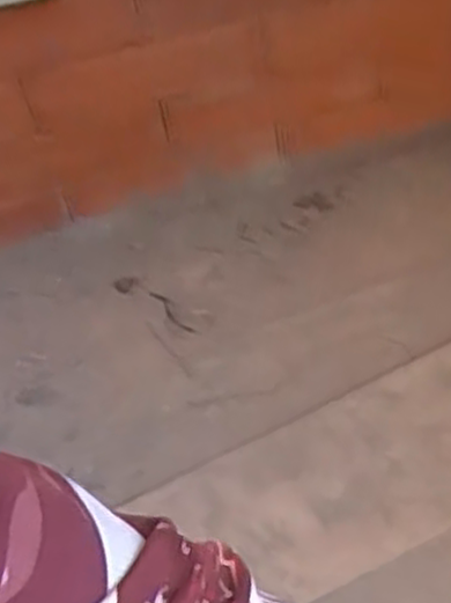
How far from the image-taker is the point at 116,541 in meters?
0.265

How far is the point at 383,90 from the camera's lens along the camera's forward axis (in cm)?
96.5

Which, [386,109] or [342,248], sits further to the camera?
[386,109]

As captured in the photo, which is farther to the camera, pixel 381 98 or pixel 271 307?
pixel 381 98

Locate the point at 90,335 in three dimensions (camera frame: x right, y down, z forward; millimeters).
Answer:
(-130, 34, 876)

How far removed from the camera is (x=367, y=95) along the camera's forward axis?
38.05 inches

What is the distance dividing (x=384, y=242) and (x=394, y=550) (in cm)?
31.8

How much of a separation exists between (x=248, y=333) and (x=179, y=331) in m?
0.066

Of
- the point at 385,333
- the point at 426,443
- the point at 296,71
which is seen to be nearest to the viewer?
the point at 426,443

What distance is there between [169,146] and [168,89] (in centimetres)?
6.5

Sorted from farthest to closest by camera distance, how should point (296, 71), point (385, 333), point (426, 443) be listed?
point (296, 71) → point (385, 333) → point (426, 443)

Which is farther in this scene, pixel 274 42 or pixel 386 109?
pixel 386 109

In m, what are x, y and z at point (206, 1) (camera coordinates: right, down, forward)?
(-0.015, -0.258, 0.821)

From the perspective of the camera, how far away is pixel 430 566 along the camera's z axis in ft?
2.167

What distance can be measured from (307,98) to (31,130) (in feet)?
0.917

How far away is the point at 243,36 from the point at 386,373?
0.341m

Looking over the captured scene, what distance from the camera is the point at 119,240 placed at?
3.071 ft

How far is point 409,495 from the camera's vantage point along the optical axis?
0.691m

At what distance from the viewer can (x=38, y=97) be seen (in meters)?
0.866

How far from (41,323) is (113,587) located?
658 millimetres

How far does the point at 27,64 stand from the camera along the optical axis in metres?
0.839

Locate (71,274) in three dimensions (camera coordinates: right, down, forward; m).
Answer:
(-0.153, -0.025, 0.914)

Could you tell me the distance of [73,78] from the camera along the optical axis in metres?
0.863
